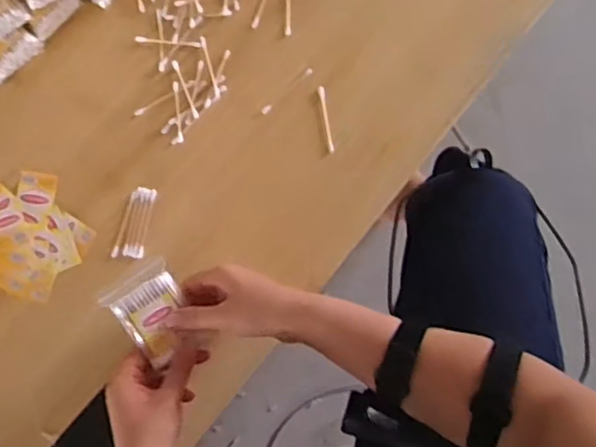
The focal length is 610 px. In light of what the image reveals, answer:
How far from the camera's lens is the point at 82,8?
26.31 inches

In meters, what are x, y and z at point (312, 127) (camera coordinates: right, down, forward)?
(0.015, -0.103, 0.658)

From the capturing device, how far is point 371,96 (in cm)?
66.7

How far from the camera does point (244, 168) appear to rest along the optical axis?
64.0 cm

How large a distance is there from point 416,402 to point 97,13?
0.523 m

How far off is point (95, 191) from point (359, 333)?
1.082ft

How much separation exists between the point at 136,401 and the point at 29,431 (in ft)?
0.534

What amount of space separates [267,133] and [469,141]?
677mm

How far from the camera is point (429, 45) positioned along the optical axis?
2.228 feet

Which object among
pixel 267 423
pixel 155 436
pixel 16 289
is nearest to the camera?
pixel 155 436

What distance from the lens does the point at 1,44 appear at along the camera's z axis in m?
0.632

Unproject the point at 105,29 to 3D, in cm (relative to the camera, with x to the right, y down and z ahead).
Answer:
(-21.2, -21.3, 67.5)

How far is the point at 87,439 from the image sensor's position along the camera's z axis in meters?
0.613

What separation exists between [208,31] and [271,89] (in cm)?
9.5

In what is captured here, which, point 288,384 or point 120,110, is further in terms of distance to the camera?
point 288,384

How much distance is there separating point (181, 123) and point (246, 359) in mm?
255

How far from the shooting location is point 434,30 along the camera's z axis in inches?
26.83

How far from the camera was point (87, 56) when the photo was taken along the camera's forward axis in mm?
673

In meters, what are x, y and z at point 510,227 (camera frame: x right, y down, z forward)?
(0.223, 0.005, 0.644)

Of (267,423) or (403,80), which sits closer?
(403,80)

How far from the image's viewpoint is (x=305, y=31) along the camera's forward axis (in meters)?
0.679

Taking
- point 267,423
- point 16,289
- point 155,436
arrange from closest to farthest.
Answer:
point 155,436 → point 16,289 → point 267,423

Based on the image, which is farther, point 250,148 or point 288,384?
point 288,384
